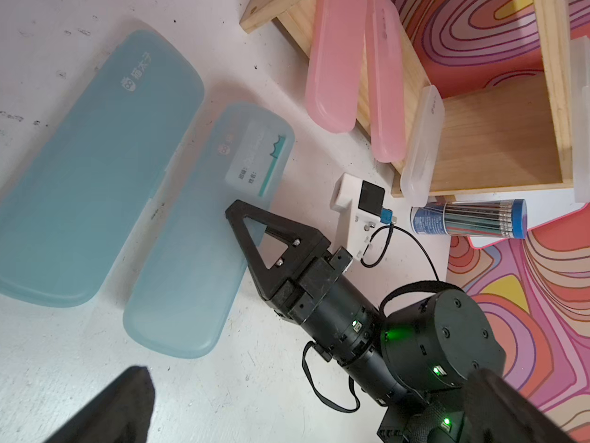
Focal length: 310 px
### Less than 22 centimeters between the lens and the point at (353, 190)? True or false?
False.

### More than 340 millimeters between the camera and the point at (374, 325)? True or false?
False.

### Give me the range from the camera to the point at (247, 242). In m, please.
0.261

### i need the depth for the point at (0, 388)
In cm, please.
22.5

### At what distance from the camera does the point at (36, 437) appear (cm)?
23.8

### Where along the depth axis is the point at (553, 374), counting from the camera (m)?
0.638

